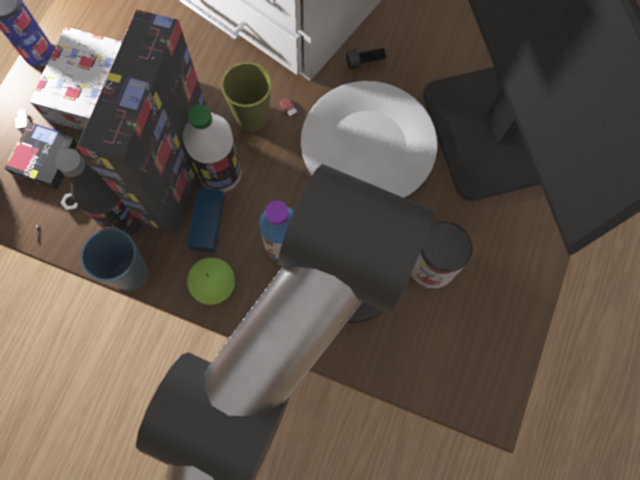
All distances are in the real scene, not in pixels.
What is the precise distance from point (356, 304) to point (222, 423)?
0.159 metres

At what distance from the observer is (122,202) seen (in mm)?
877

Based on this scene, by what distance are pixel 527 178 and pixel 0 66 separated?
1537 millimetres

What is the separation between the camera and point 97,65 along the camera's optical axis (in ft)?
3.225

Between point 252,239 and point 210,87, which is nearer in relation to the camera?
point 252,239

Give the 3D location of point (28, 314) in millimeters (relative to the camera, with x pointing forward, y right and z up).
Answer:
(1586, -745, -190)

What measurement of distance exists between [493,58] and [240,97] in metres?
0.399

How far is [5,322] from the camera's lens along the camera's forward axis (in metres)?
1.579

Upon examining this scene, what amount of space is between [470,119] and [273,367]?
0.639m

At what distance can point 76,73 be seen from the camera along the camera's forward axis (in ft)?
3.209

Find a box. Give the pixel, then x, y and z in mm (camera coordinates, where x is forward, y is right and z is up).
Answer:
[146, 121], at (736, -206, 140)

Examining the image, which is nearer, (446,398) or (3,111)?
(446,398)

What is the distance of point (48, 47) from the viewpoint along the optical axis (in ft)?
3.383

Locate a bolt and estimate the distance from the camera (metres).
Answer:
(363, 57), 1.039 metres

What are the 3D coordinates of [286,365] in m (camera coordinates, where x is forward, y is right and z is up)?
(0.548, -0.030, -0.111)

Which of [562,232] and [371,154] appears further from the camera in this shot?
[371,154]

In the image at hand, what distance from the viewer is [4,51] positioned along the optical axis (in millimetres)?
1803

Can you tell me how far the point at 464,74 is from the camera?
3.438 feet

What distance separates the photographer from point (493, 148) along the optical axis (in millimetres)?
1009
